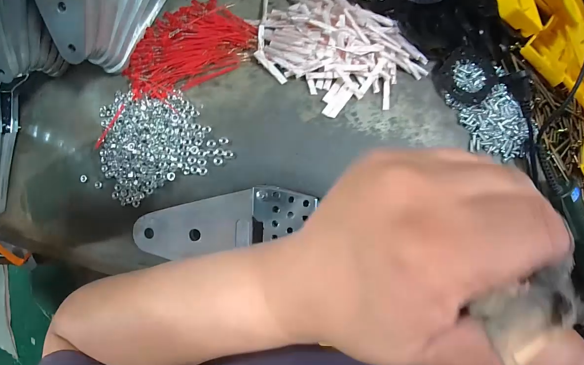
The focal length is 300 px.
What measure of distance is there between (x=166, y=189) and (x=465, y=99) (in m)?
0.28

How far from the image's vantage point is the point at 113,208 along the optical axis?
233 millimetres

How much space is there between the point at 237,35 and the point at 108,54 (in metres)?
0.11

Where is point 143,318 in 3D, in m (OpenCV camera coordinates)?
(-0.084, 0.073, 0.143)

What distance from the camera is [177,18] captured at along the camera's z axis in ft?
0.75

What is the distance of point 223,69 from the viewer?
0.804ft

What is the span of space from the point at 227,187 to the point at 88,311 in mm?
144

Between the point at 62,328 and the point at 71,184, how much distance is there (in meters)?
0.13

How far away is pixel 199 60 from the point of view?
0.755 ft

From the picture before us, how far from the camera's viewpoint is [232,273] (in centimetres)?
13.6

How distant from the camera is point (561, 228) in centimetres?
6.4

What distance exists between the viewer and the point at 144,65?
229mm

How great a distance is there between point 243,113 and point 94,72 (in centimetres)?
15.9

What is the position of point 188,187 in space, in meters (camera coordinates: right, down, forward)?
(-0.084, 0.003, 0.236)

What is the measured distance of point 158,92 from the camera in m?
0.23

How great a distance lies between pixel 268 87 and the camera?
24.6 cm

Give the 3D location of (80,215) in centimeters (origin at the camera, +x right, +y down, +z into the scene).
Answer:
(-19.6, 2.4, 23.0)
